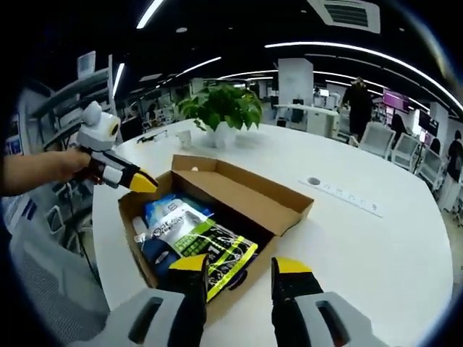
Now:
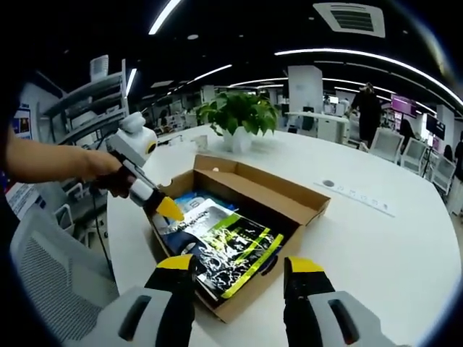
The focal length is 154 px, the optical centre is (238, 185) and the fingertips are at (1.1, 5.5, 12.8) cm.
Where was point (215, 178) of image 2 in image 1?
[191, 181]
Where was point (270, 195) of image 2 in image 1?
[251, 197]
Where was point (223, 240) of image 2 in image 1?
[196, 249]
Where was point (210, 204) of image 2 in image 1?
[185, 208]
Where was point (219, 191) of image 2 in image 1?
[196, 194]
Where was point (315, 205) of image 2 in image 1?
[297, 207]
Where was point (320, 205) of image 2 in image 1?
[302, 208]
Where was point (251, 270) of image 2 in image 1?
[222, 282]
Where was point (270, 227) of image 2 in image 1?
[244, 236]
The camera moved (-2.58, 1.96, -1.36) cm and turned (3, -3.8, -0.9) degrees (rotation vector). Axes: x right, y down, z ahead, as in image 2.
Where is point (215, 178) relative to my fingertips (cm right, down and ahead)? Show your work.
Match in image 1: (191, 181)
Lens distortion: too large to triangulate
Depth ≈ 32.6 cm
Right of the camera = (x - centre x) × depth / focal length = (215 - 238) × 32.6 / 154 = -4.9 cm
Down from the camera = (y - centre y) × depth / focal length = (178 - 185) × 32.6 / 154 = -1.5 cm
From the fingertips = (right, down, depth) - fingertips = (-4.9, -1.5, 32.6) - (1.1, 5.5, 12.8) = (-6.0, -7.0, 19.8) cm
Would the fingertips close on that exact spot? no
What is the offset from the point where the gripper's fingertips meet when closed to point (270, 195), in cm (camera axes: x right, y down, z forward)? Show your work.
Match in image 1: (251, 197)
Lens distortion: too large to triangulate
Depth ≈ 33.6 cm
Right of the camera ≈ 7.2 cm
Down from the camera ≈ 2.3 cm
From the fingertips = (right, down, depth) - fingertips = (7.2, 2.3, 33.6) - (1.1, 5.5, 12.8) = (6.1, -3.2, 20.8) cm
Would the fingertips close on that exact spot? no
